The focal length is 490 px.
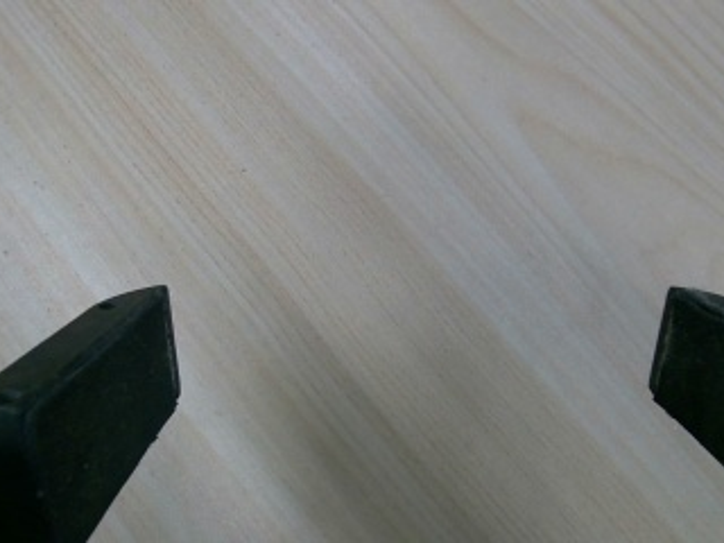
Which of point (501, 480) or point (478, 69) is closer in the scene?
point (501, 480)

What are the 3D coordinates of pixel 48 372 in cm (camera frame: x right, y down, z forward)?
(-3.9, 1.3, 6.1)

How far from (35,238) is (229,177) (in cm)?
5.7

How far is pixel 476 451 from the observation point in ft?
0.441

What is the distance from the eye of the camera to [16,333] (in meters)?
0.135

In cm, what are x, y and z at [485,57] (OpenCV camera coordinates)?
(4.0, -6.9, 15.8)

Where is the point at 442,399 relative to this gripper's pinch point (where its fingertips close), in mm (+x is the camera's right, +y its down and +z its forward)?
(12, 29, 24)

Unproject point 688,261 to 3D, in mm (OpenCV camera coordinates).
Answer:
(100, -3, 148)

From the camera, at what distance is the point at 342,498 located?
13.1cm

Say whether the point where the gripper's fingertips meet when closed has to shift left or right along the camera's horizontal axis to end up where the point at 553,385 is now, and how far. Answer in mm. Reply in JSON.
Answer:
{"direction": "right", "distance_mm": 44}

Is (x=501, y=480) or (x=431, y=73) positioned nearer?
(x=501, y=480)

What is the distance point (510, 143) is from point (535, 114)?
1.4 cm

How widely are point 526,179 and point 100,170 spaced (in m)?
0.127

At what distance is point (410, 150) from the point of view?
5.92 inches

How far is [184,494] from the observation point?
0.423 ft

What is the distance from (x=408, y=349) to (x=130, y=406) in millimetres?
80

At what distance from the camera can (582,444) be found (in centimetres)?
13.6

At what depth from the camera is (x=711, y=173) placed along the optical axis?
6.06 inches

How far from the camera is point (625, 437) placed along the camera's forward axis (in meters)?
0.137

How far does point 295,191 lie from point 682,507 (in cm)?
14.1

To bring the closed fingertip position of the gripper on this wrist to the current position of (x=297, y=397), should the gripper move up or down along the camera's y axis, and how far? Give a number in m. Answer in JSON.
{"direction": "down", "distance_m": 0.028}

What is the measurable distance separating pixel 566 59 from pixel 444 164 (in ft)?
0.185

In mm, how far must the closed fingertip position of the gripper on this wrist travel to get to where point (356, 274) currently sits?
33

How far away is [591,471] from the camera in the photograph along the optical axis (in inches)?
5.31
